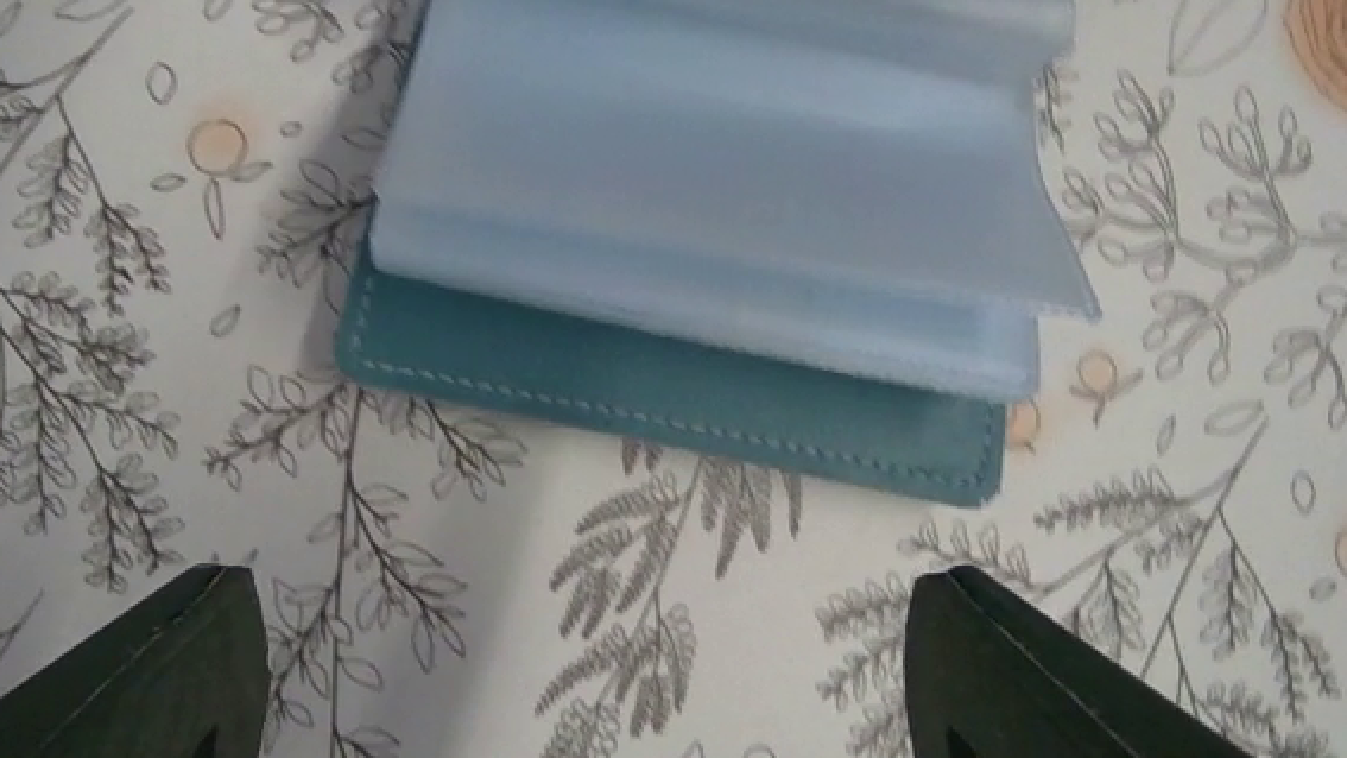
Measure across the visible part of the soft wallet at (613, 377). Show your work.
Physical size ≈ 10.2 cm
Endpoints: (345, 313), (1001, 470)
Size in the image = √((1001 - 345)² + (470 - 313)²) = 675 px
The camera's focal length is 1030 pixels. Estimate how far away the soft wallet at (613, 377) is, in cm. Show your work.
Depth = focal length × physical size / size in the image = 1030 × 10.2 / 675 = 15.6 cm
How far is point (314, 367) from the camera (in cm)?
16.1
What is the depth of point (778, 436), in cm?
15.1
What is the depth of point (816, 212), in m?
0.144
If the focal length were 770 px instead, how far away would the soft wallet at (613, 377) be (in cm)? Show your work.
Depth = focal length × physical size / size in the image = 770 × 10.2 / 675 = 11.6 cm
